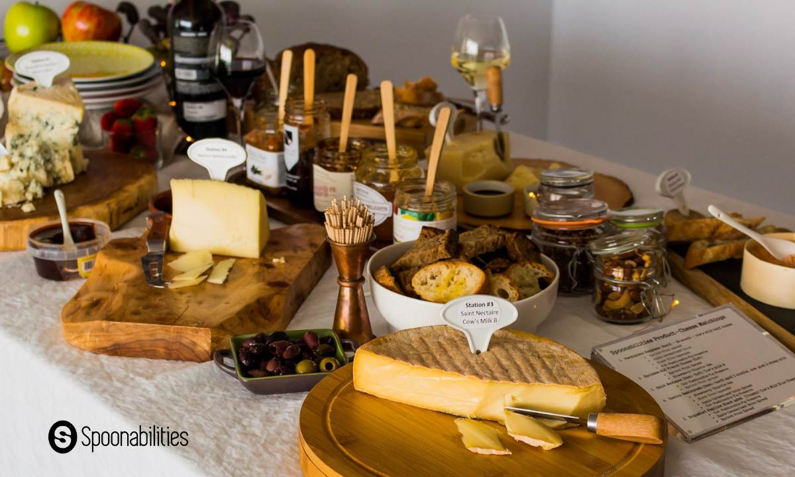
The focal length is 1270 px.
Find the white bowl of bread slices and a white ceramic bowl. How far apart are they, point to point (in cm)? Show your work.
White bowl of bread slices: pixel (461, 274), depth ≈ 126.2 cm
White ceramic bowl: pixel (430, 311), depth ≈ 123.5 cm
Offset in the image plane ≈ 4.7 cm
Depth offset = 126.2 − 123.5 = 2.7 cm
Total distance = √(offset in the image plane² + depth offset²) = √(4.7² + 2.7²) = 5.4 cm
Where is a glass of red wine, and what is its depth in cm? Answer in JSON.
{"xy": [237, 59], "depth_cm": 177.5}
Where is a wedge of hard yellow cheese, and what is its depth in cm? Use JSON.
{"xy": [477, 375], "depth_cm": 110.7}
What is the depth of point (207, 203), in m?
1.425
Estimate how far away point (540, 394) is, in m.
1.102
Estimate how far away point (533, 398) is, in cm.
110.3
